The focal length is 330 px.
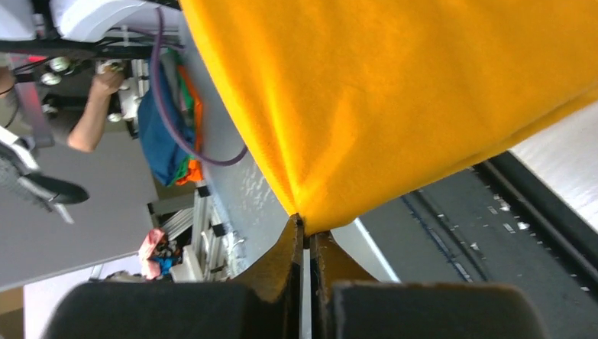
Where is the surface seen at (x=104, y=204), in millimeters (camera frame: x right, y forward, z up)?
(-809, 1388, -146)

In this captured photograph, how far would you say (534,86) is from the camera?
0.140 meters

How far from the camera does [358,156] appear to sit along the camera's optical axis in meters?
0.129

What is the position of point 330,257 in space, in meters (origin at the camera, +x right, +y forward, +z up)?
(0.009, 0.087, -0.023)

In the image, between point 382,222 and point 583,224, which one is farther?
point 382,222

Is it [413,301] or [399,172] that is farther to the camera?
[399,172]

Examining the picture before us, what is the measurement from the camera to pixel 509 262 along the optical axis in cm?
19.8

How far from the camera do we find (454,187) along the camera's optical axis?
22.3 centimetres

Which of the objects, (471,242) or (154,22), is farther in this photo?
(154,22)

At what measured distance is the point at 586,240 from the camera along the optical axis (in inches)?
6.44

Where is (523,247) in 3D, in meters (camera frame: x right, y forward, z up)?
(0.135, 0.190, -0.047)

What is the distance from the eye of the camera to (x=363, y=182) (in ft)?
0.417

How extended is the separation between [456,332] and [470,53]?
5.84 inches

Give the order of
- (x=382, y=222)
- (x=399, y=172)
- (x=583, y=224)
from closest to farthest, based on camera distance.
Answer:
(x=399, y=172) < (x=583, y=224) < (x=382, y=222)

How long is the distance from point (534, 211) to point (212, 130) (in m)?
0.592

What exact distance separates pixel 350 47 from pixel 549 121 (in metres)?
0.099

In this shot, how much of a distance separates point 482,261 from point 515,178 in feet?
0.202

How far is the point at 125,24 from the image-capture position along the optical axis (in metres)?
0.657

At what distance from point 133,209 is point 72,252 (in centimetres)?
26.3

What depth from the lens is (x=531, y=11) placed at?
144mm

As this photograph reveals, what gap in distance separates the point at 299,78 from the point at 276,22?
0.030 metres

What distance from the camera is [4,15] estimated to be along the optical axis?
40.9cm

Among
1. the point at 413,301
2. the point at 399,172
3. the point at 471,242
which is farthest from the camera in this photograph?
the point at 471,242
